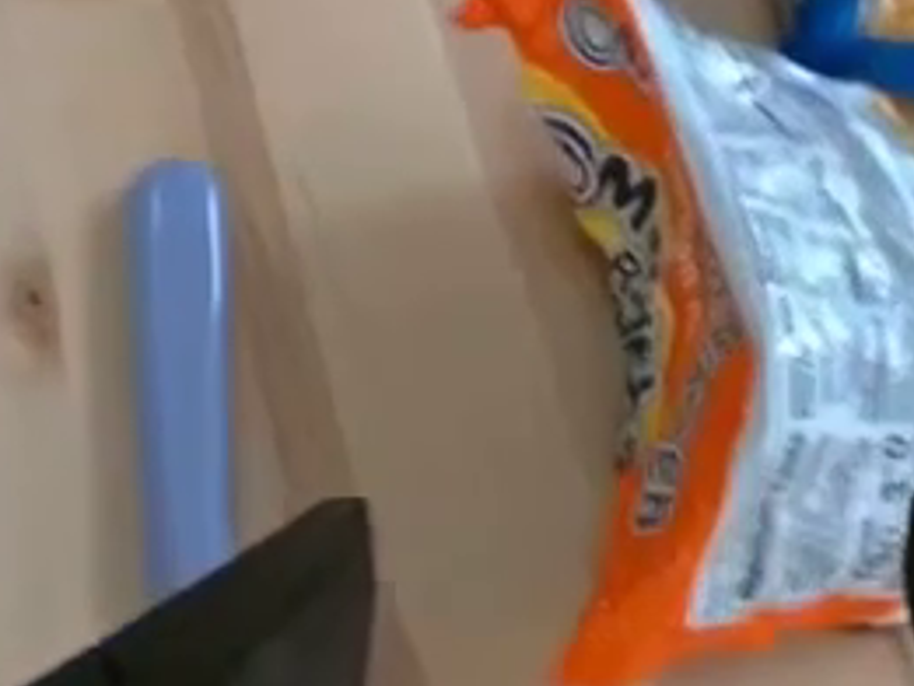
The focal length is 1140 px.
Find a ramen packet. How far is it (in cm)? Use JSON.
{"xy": [817, 323], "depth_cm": 17.8}
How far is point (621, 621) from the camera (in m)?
0.168
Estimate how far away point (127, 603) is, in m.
0.190
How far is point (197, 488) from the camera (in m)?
0.197
